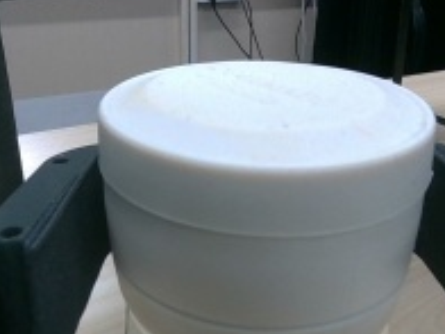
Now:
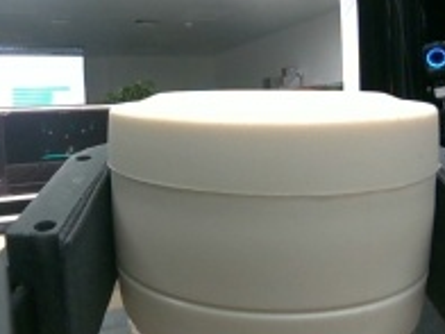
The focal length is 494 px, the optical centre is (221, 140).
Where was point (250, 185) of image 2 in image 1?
moved
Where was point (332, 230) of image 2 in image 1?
moved
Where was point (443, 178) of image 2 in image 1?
on the gripper
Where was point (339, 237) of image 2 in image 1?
moved
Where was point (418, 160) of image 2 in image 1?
on the gripper
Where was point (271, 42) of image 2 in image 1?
out of view
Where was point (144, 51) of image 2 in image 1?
out of view
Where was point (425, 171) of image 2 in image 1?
on the gripper
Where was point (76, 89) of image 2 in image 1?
out of view
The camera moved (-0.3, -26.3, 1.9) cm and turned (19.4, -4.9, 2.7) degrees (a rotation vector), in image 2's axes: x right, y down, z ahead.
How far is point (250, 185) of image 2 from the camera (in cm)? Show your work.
Match in image 1: it moved, so can't triangulate
Depth by eye ≈ 6.3 cm
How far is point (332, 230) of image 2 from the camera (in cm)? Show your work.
Match in image 1: it moved, so can't triangulate
Depth by eye ≈ 6.4 cm
